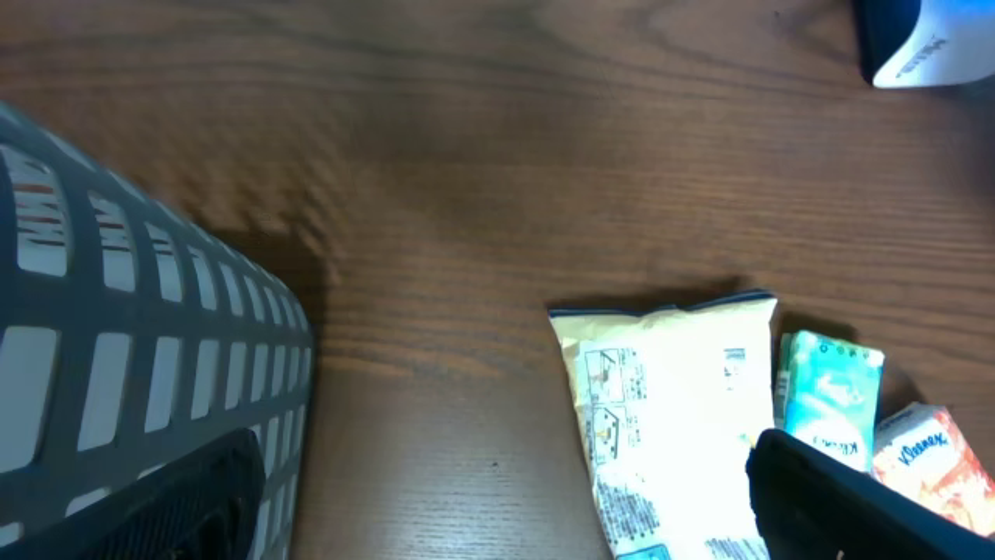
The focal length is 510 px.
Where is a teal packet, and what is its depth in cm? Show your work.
Pixel: (830, 371)
Edges: (777, 395), (875, 406)
Span in the image = √((875 - 777)² + (406 - 395)²) = 99 px
Real span ≈ 5.4 cm
Depth = focal length · real span / span in the image = 510 · 5.4 / 99 = 27.8 cm
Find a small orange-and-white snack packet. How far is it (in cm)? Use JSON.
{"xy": [927, 465], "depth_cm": 29.0}
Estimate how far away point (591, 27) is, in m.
0.36
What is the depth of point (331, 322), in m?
0.33
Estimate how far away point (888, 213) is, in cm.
34.0
